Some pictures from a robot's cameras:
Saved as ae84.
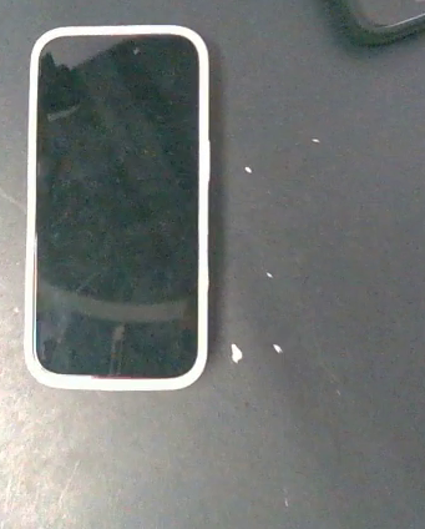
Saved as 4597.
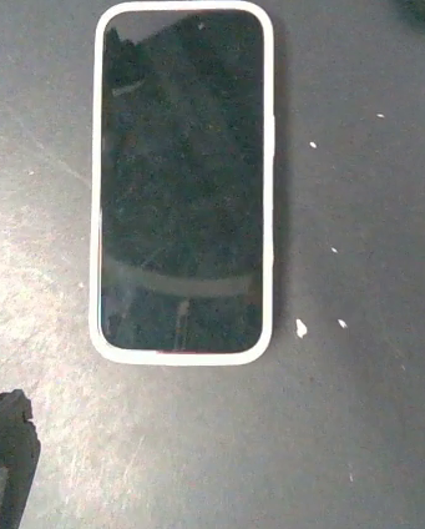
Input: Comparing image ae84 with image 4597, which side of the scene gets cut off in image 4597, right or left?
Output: right
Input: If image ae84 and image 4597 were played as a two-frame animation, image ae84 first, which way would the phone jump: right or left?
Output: right
